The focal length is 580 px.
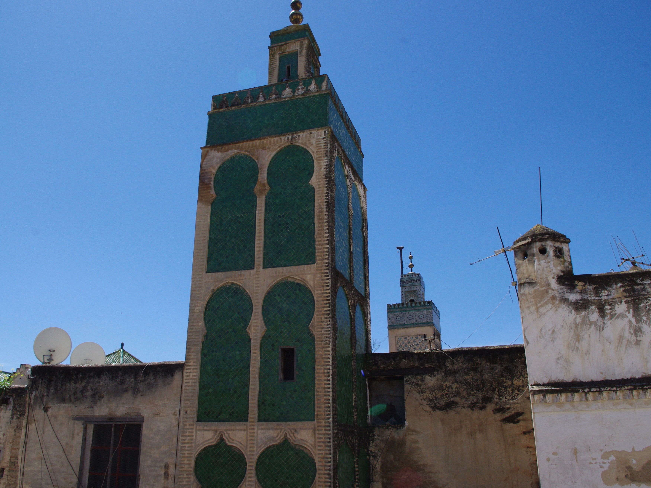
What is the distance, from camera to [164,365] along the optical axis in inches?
446

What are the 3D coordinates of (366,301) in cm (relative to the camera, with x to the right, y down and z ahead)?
(92, 130, 1314)

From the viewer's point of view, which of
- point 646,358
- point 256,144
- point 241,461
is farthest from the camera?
point 256,144

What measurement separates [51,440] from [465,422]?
26.6ft

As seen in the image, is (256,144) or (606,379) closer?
(606,379)

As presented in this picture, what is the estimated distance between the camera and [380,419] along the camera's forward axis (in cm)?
1179

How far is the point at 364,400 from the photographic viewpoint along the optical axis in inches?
463

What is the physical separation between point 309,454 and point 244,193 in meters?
5.16

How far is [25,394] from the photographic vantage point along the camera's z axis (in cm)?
1204

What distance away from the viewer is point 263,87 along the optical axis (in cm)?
1244

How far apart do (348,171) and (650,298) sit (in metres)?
6.46

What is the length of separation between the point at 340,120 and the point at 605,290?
6515mm

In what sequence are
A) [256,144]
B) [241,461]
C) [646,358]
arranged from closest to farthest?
[646,358] → [241,461] → [256,144]

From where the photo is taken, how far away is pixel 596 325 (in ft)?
28.8

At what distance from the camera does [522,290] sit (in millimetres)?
9322

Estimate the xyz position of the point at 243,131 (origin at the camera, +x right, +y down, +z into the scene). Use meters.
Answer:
(-1.74, -2.38, 12.30)

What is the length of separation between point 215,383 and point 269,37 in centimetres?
815

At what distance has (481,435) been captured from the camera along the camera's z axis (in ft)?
35.2

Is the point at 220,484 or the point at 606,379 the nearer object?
the point at 606,379

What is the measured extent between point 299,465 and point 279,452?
410mm

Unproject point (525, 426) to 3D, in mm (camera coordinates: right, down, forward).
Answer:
(3606, 3287, 10604)

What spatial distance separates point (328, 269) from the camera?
1070 centimetres
